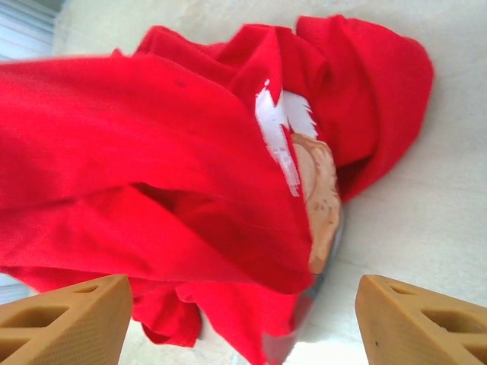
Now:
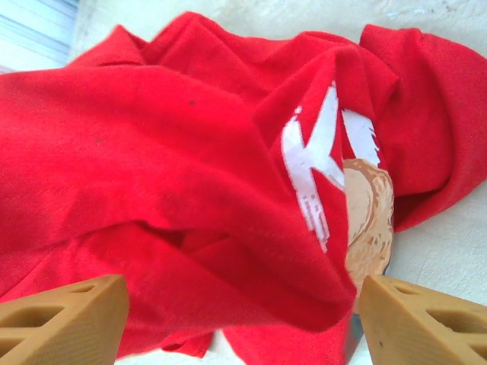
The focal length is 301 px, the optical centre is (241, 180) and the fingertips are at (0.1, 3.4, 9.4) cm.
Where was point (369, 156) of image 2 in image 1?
[307, 130]
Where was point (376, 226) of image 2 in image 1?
[320, 193]
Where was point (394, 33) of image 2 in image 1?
[322, 20]
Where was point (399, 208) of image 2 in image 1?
[344, 176]
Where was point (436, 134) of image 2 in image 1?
[364, 107]
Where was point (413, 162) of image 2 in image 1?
[348, 133]
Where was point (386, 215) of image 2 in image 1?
[329, 182]
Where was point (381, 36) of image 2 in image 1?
[311, 24]
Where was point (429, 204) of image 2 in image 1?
[367, 170]
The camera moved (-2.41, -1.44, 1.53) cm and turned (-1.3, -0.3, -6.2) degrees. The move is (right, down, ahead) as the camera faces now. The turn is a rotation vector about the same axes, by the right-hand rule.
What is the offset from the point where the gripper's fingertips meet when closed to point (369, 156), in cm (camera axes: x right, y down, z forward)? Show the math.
Same point in image 1: (307, 130)
Lens distortion: small
With the camera's turn undone = (307, 130) rotated by (1.3, 0.3, 6.2) degrees = (314, 130)
Disparity in x = 314 - 369 = -55 px
Pixels from centre = 314 - 241 = 73 px
Depth = (focal length × move right - pixels from centre × move ahead) / disparity = (301 × (-2.41) - 73 × 1.53) / (-55) = (-725.41 - 111.69) / (-55) = -837.1 / (-55) = 15.2 cm
Right of the camera = (x - centre x) × depth / focal length = (369 - 241) × 15.2 / 301 = 6.5 cm
Down from the camera = (y - centre y) × depth / focal length = (156 - 180) × 15.2 / 301 = -1.2 cm
From the fingertips = (right, down, depth) - fingertips = (6.5, -1.2, 15.2) - (0.1, 3.4, 9.4) = (6.4, -4.6, 5.8) cm
Between the fingers? no
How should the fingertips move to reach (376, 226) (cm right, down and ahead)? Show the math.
Same point in image 1: (320, 193)
Lens distortion: small
With the camera's turn undone = (320, 193) rotated by (1.3, 0.3, 6.2) degrees = (320, 195)
Disparity in x = 320 - 376 = -56 px
Pixels from centre = 320 - 241 = 79 px
Depth = (focal length × move right - pixels from centre × move ahead) / disparity = (301 × (-2.41) - 79 × 1.53) / (-56) = (-725.41 - 120.87) / (-56) = -846.28 / (-56) = 15.1 cm
Right of the camera = (x - centre x) × depth / focal length = (376 - 241) × 15.1 / 301 = 6.8 cm
Down from the camera = (y - centre y) × depth / focal length = (226 - 180) × 15.1 / 301 = 2.3 cm
From the fingertips = (right, down, depth) - fingertips = (6.8, 2.3, 15.1) - (0.1, 3.4, 9.4) = (6.7, -1.1, 5.7) cm
Between the fingers? no
